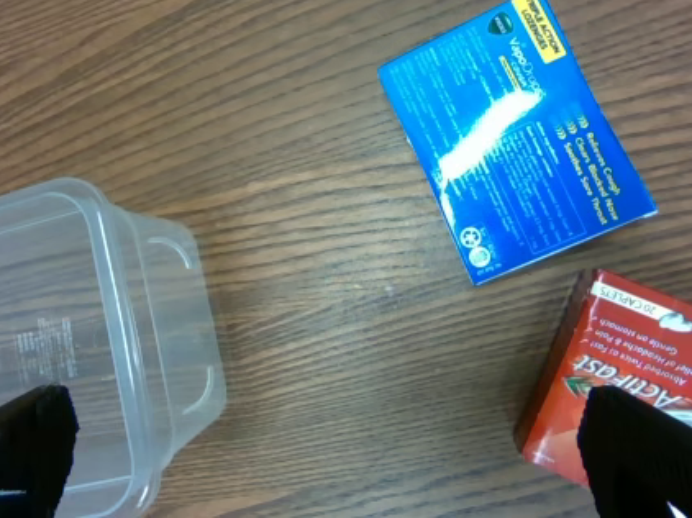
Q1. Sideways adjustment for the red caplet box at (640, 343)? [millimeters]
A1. Estimate: 130 mm right.

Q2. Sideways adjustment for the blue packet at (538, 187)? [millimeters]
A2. Estimate: 94 mm right.

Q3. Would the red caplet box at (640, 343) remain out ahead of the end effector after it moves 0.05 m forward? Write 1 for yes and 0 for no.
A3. 1

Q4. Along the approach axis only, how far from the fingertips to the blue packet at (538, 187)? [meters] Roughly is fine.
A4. Still 0.15 m.

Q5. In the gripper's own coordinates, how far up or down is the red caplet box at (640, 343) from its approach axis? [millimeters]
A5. Move the gripper 64 mm down.

